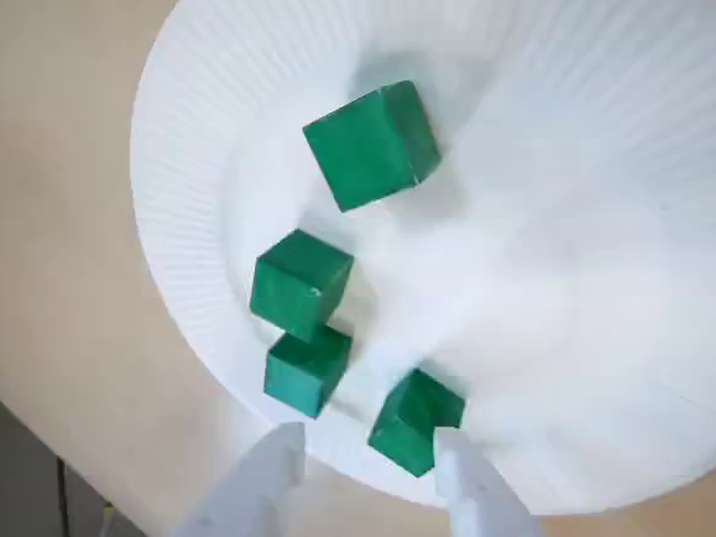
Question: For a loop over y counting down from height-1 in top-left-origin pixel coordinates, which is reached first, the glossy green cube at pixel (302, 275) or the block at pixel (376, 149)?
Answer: The glossy green cube

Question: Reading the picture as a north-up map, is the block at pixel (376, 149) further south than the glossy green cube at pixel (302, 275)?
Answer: No

